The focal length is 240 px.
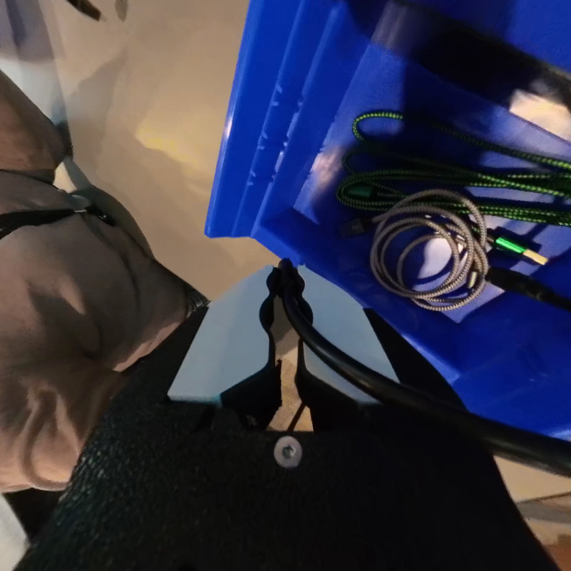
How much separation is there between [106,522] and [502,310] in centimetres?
23.0

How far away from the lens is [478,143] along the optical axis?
0.145 meters

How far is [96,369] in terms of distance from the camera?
28.5 centimetres

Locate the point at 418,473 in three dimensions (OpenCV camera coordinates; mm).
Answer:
(26, 37, 47)

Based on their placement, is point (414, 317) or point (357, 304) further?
point (414, 317)

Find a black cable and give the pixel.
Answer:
(340, 361)

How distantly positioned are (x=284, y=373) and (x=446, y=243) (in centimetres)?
150.2

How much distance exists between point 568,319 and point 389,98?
17.0 centimetres

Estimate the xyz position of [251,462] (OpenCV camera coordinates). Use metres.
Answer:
(-0.007, 0.035, 0.048)

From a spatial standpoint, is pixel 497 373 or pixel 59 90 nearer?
pixel 497 373

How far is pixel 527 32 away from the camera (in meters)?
0.101

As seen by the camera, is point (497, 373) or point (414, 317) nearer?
point (497, 373)

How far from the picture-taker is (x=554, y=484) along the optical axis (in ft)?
0.738

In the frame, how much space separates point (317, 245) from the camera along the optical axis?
0.212 metres

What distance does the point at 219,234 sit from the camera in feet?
0.565

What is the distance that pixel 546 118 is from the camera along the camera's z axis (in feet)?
0.435

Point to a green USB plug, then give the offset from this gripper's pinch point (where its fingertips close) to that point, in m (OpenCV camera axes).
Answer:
(519, 250), offset (0.148, -0.013, 0.008)

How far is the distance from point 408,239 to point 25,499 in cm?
66.2

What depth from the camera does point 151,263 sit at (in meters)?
0.401

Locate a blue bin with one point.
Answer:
[278,139]

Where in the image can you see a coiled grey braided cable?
(432, 253)
